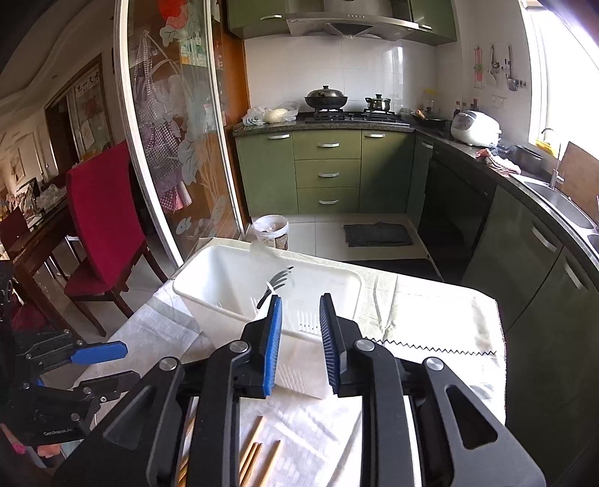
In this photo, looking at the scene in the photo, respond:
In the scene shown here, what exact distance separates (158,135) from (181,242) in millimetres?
466

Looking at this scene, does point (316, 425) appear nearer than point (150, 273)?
Yes

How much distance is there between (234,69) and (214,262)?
75.16 inches

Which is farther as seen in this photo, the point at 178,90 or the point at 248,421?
the point at 178,90

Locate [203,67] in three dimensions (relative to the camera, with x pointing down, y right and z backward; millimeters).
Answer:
(-1023, -535, -939)

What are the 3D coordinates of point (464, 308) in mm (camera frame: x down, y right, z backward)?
(98, 270, -291)

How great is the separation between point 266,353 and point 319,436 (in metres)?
0.20

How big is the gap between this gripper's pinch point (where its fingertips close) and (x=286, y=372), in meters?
0.10

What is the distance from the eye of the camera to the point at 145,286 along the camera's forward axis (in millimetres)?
1417

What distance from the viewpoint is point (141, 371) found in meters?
0.25

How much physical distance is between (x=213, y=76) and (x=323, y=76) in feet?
3.26

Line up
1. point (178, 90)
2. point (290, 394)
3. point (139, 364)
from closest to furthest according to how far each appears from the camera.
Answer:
point (290, 394) < point (139, 364) < point (178, 90)

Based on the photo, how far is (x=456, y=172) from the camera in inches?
35.70

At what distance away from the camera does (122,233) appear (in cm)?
89.7

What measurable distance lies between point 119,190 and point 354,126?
143.3cm

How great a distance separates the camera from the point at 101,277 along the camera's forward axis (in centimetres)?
74.1

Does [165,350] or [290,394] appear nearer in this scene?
[290,394]

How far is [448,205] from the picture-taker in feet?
3.42

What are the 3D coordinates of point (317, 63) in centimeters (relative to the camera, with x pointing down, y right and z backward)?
(-155.5, 17.1, -149.3)

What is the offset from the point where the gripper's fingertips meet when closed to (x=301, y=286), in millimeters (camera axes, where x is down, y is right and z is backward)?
(-5, 2, -54)

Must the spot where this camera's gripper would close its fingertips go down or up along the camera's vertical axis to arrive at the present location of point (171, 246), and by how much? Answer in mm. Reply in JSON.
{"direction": "up", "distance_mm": 39}

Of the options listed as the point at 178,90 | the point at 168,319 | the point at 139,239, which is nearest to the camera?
the point at 168,319

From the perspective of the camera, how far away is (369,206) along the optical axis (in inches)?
68.16

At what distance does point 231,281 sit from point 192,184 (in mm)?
969

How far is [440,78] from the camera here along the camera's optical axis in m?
1.32

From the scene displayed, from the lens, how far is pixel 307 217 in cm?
185.5

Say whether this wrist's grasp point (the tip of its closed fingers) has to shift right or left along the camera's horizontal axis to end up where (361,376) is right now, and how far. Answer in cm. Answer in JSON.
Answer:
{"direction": "right", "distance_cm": 2.1}
